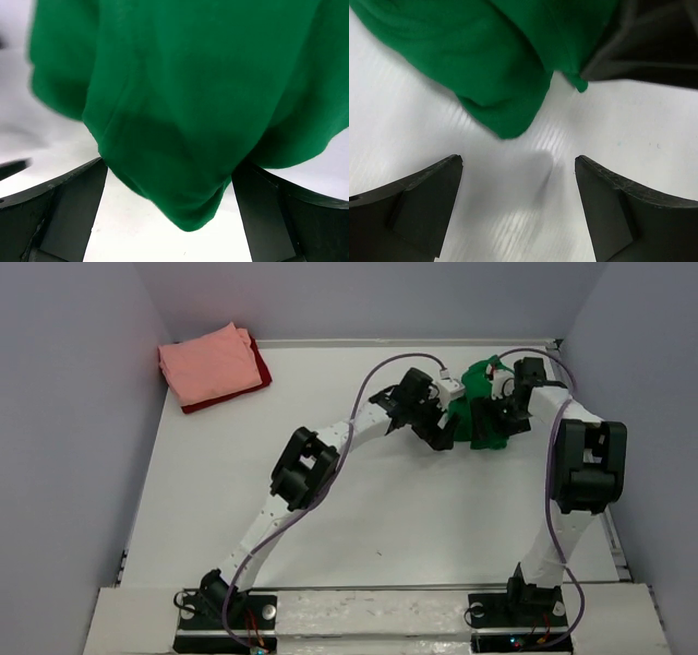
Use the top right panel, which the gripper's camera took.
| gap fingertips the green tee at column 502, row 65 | 6.2 cm |
